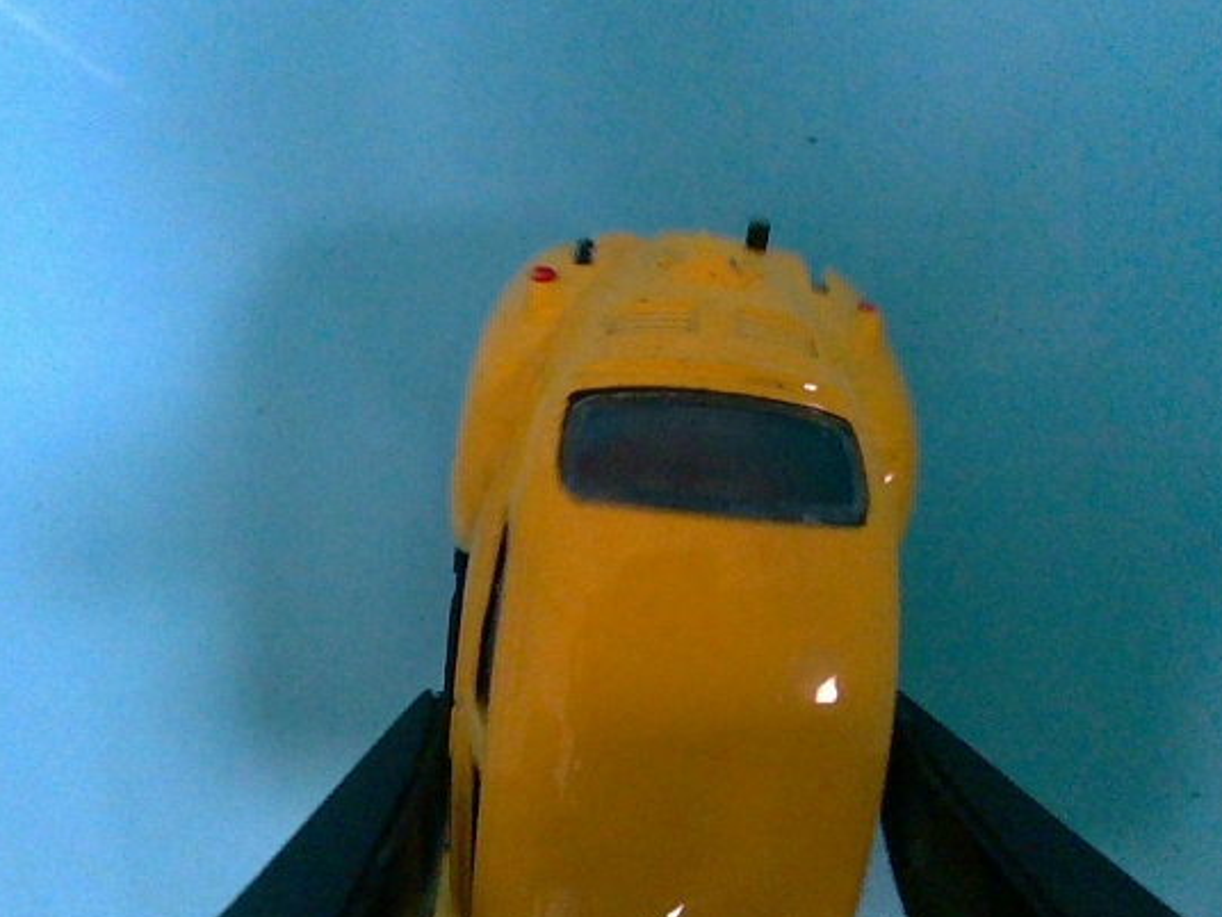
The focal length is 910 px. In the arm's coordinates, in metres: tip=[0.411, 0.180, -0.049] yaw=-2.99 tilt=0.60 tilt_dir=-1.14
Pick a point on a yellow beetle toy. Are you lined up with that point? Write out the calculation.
Yellow beetle toy: at (682, 676)
Going straight down, the gripper lands at: (642, 697)
Offset right in the picture ≈ 0.005 m
Offset up in the picture ≈ 0.005 m
Picture right, in the arm's axes = (cos(yaw), sin(yaw)) = (cos(-2.99), sin(-2.99)) = (-0.989, -0.151)
Picture up, in the arm's axes = (-sin(yaw), cos(yaw)) = (0.151, -0.989)
Move = offset right × picture right + offset up × picture up = 0.005 × (-0.989, -0.151) + 0.005 × (0.151, -0.989) = (-0.004, -0.006) m
Goal = tip + move = (0.411, 0.180) + (-0.004, -0.006) = (0.407, 0.174) m
Distance to move = √((-0.004)² + (-0.006)²) = 0.007 m
Lined up (within 0.02 m)? 0.007 < 0.02, so yes
